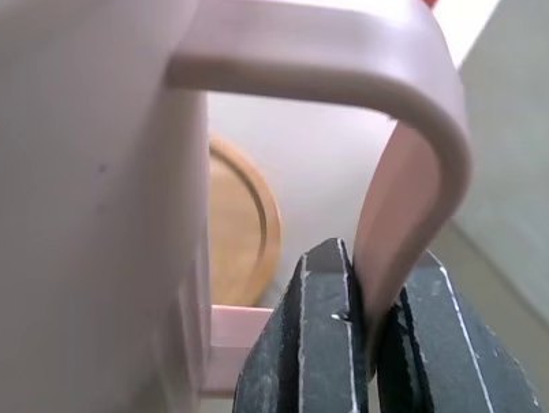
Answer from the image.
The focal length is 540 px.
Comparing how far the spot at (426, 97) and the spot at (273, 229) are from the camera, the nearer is the spot at (426, 97).
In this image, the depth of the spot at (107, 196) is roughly 64 millimeters.
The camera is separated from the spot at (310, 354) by 64 millimeters.
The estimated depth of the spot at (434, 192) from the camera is 60 millimeters.
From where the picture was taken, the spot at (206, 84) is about 57 millimeters away.
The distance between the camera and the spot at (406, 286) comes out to 73 millimeters.
